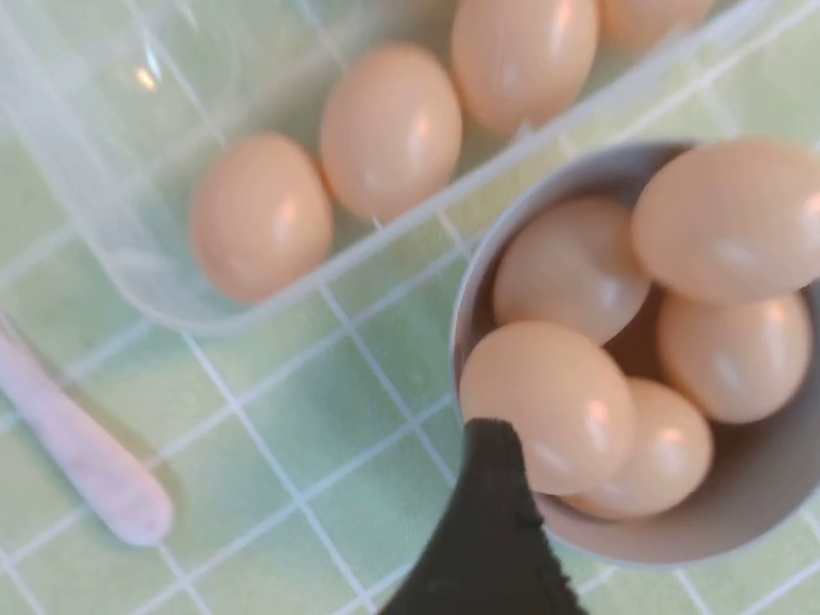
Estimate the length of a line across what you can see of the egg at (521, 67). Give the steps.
Real size ≈ 4.0 cm
Edges: (454, 67), (590, 67)
Size in pixels = 590 - 454 = 136 px
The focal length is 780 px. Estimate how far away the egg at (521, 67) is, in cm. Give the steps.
Depth = focal length * real size / size in pixels = 780 * 4.0 / 136 = 22.9 cm
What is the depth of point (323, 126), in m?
0.23
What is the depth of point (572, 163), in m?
0.22
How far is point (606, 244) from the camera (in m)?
0.22
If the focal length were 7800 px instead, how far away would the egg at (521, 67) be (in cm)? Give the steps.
Depth = focal length * real size / size in pixels = 7800 * 4.0 / 136 = 229.4 cm
